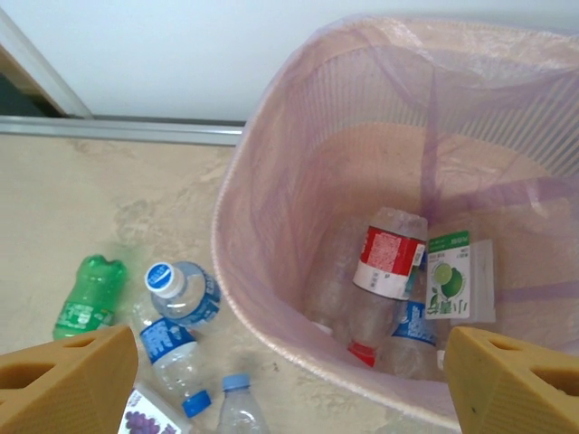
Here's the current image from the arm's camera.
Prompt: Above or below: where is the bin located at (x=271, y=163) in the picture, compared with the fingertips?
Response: Above.

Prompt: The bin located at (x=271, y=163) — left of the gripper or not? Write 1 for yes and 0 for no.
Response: 1

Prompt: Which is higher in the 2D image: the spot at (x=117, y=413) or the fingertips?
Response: The fingertips.

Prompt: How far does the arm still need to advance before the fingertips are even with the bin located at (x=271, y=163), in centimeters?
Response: 17.2 cm.

